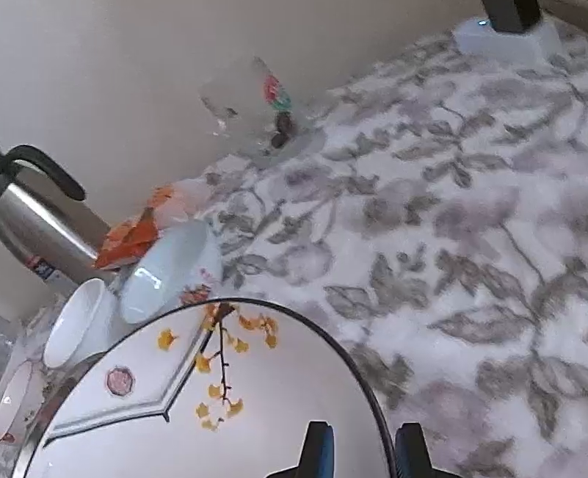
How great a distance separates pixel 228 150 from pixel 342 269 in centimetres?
41.4

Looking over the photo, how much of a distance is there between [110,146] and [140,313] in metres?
0.375

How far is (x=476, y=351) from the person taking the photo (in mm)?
218

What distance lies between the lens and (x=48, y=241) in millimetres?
565

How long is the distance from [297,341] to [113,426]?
100 mm

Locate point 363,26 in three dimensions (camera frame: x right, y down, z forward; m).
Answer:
(0.086, -0.302, 0.581)

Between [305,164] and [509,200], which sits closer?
[509,200]

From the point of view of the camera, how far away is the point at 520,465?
165mm

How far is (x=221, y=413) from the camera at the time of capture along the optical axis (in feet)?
0.567

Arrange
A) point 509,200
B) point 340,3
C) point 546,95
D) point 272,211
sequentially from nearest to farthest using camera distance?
1. point 509,200
2. point 546,95
3. point 272,211
4. point 340,3

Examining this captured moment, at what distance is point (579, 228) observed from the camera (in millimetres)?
227

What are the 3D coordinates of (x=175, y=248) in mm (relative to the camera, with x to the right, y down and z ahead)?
(-118, 7, 438)

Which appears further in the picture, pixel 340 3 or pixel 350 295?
pixel 340 3

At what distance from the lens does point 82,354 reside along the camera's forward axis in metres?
0.408

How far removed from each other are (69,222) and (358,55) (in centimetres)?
46.4

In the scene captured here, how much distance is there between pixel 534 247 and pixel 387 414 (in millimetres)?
130

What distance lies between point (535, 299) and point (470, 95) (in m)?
0.245

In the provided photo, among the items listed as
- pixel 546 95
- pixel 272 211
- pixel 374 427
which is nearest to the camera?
pixel 374 427

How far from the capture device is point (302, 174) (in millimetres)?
460

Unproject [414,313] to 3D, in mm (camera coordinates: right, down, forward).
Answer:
(72, 45, 262)

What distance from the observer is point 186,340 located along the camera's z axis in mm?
190

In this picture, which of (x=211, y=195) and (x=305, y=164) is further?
(x=211, y=195)

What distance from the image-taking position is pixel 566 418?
16.5 centimetres
